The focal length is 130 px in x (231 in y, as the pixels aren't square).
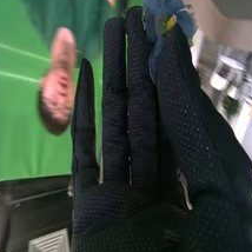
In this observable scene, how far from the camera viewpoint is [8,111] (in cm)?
103.3

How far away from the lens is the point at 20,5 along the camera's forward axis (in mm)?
919

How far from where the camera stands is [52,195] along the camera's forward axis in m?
2.640

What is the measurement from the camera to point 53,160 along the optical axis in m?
1.311

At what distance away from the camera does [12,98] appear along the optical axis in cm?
102.3

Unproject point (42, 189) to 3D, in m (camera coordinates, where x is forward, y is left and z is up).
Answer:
(2.615, 1.651, -0.705)

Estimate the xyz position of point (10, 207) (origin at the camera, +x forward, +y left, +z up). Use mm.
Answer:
(2306, 2038, -809)

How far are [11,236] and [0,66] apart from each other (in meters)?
1.921

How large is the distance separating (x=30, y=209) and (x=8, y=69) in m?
1.988

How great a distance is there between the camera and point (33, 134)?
1163 millimetres

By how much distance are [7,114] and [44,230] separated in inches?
67.29

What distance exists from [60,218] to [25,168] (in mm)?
1491

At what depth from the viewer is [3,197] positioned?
2338 millimetres

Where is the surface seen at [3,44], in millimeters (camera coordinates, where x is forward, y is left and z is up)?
(922, 869, 325)

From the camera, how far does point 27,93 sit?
1.066 m

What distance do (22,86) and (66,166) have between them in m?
0.580

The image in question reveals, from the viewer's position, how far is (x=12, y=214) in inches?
88.68

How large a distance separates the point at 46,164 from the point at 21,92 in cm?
43.8
